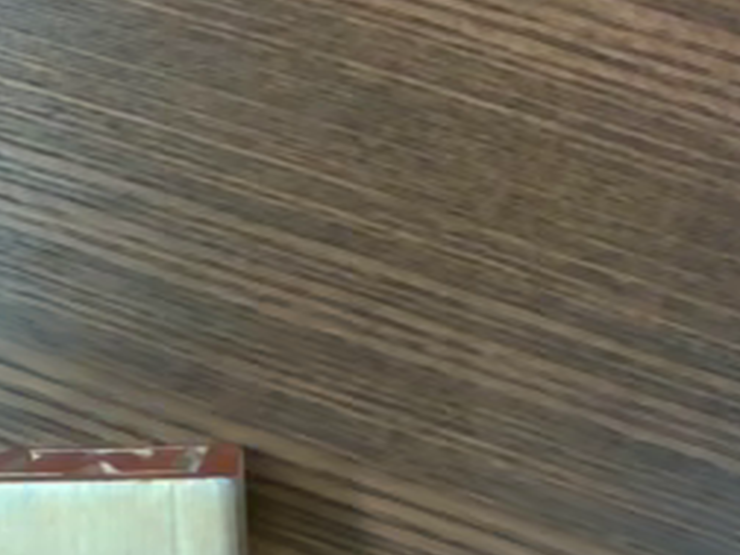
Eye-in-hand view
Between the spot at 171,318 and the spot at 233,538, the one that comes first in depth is the spot at 233,538.
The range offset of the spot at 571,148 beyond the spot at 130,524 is 1.7 inches.
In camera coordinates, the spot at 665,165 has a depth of 5.2 inches.
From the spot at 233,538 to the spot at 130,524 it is 0.4 inches.
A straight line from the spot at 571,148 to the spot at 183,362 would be 2.2 inches long.
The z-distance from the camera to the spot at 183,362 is 4.8 inches.
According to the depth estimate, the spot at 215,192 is 4.9 inches from the camera.
